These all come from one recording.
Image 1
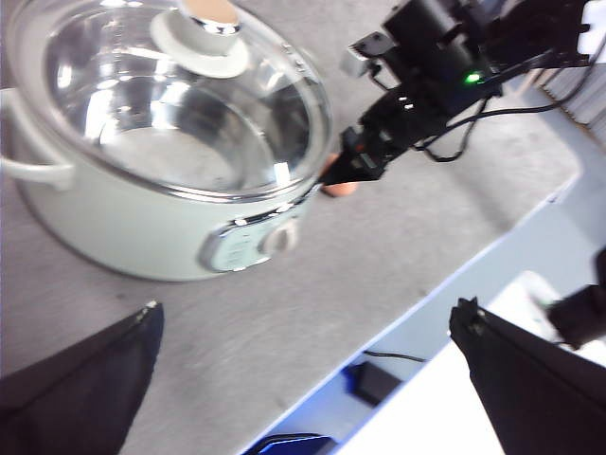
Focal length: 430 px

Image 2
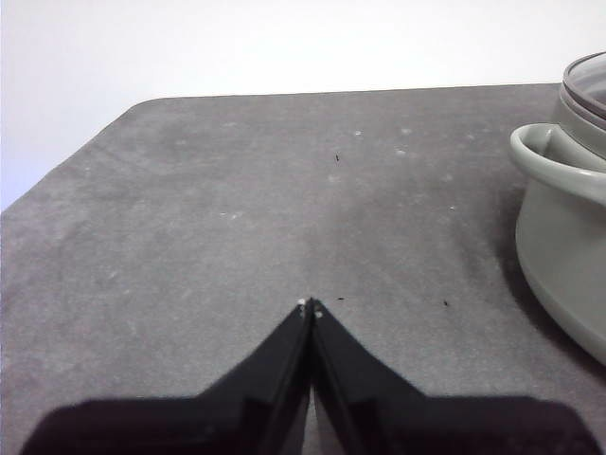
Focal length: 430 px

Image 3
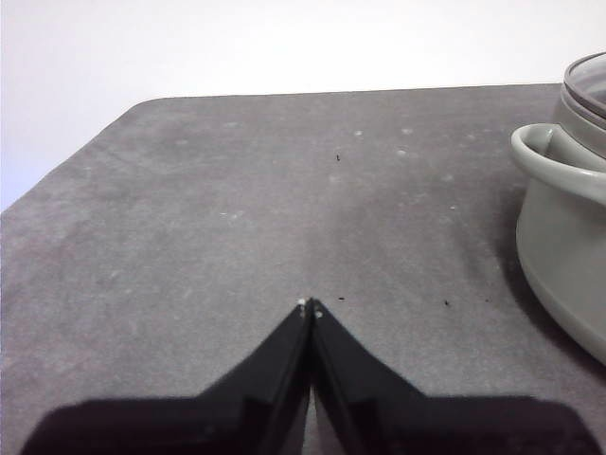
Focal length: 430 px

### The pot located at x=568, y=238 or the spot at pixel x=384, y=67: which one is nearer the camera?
The pot located at x=568, y=238.

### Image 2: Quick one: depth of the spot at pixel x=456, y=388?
250 mm.

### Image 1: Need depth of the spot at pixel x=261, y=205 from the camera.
310 mm.

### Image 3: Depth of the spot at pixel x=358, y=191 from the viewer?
447 mm.

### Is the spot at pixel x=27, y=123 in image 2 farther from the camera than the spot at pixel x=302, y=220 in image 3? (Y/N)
Y.

